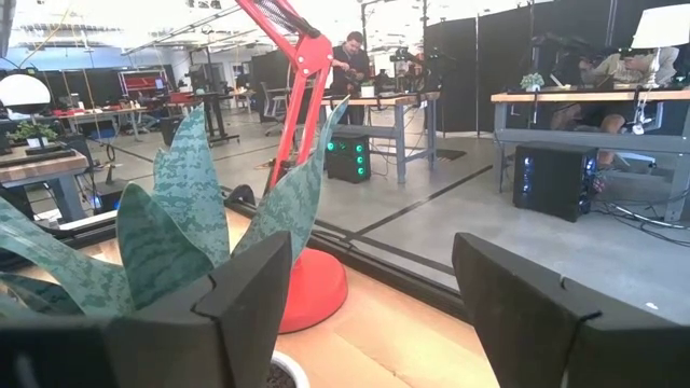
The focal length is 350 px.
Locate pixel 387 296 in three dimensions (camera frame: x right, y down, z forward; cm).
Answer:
(5.1, 12.1, 41.0)

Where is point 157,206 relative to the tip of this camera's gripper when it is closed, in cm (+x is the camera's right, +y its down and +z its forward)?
(-8.3, -1.3, 2.7)

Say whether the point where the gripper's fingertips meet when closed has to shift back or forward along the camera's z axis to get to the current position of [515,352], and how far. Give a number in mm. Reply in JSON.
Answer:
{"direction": "back", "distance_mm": 34}

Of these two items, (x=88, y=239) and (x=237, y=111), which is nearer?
(x=88, y=239)

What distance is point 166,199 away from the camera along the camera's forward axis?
0.20 meters

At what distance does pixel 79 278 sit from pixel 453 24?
15.320 feet

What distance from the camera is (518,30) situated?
3591 millimetres

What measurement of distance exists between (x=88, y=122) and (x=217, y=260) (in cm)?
506.5

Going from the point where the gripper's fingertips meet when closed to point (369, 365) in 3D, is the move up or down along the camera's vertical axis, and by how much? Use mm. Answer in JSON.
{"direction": "down", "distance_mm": 136}

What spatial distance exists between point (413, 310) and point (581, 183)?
244.6 cm

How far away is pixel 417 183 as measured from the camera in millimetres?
3445

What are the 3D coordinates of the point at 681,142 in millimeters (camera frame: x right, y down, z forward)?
(2030, -305, 2078)

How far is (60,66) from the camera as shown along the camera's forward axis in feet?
13.16

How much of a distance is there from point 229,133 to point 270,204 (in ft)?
15.96

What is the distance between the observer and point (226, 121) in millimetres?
4771

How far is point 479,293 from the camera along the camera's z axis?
0.09 m

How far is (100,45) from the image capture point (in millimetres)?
4265

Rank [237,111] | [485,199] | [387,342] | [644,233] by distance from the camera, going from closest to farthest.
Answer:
1. [387,342]
2. [644,233]
3. [485,199]
4. [237,111]

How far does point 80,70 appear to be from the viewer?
13.518 ft

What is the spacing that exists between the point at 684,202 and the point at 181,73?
205.49 inches

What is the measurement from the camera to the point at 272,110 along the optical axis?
475.6 cm

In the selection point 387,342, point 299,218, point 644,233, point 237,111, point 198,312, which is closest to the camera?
point 198,312

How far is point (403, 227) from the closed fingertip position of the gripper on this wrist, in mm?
2470

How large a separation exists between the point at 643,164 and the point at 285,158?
3.29 meters

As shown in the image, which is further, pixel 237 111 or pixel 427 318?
pixel 237 111

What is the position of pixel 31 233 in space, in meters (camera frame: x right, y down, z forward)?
(-0.137, 0.018, 0.152)

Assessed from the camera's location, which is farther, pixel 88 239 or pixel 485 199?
pixel 485 199
